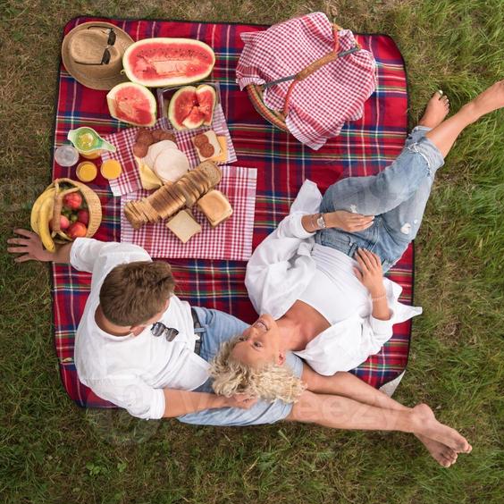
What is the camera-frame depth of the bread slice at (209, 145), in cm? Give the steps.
Opposite edges: (192, 143), (226, 143)
True size across the line of sight ≈ 24.6 cm
Size in pixels = 226 − 192 = 34 px
Focal length ≈ 600 px
Depth = focal length × true size / size in pixels = 600 × 24.6 / 34 = 434.1 cm
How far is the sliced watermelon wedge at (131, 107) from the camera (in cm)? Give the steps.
Opposite edges: (107, 104), (156, 104)
True size across the line of sight ≈ 34.5 cm
Size in pixels = 156 − 107 = 49 px
Depth = focal length × true size / size in pixels = 600 × 34.5 / 49 = 422.4 cm
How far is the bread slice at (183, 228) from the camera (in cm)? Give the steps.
Opposite edges: (174, 215), (192, 237)
True size across the line of sight ≈ 20.3 cm
Size in pixels = √((192 − 174)² + (237 − 215)²) = 28 px
Depth = focal length × true size / size in pixels = 600 × 20.3 / 28 = 435.0 cm
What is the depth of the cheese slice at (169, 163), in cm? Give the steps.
Opposite edges: (156, 175), (185, 154)
True size across the line of sight ≈ 25.1 cm
Size in pixels = √((185 − 156)² + (175 − 154)²) = 36 px
Depth = focal length × true size / size in pixels = 600 × 25.1 / 36 = 418.3 cm
